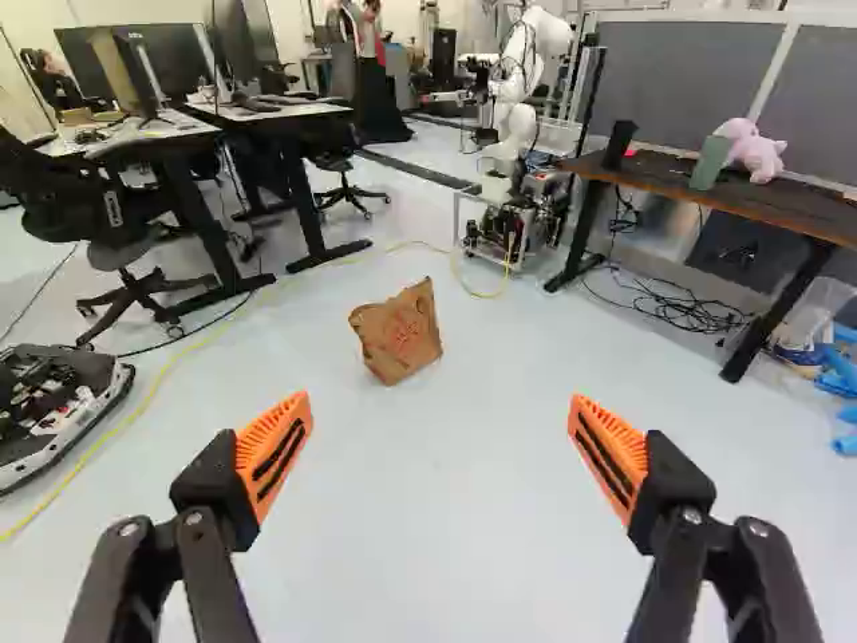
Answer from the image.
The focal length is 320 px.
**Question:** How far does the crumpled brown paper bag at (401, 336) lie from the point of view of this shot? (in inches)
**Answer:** 49.5 in.

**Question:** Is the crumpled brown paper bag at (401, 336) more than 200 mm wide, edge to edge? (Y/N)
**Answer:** Y.

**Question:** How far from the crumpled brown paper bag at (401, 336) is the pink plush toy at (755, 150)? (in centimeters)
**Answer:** 154.6 cm.

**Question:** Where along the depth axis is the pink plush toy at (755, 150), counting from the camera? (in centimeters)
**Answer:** 119.7 cm.

